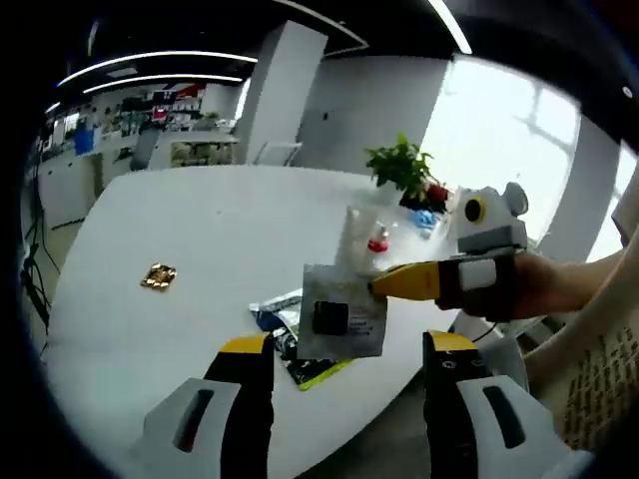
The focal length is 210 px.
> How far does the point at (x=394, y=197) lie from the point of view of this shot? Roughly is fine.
Roughly 105 cm.
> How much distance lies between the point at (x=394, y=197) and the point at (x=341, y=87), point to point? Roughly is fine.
Looks like 270 cm.
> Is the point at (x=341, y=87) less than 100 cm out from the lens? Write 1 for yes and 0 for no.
0
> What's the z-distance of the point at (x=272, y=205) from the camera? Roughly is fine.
Approximately 66 cm.
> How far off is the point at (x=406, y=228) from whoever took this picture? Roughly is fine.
Somewhere near 86 cm.
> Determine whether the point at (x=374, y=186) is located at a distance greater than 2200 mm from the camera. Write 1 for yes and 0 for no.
0
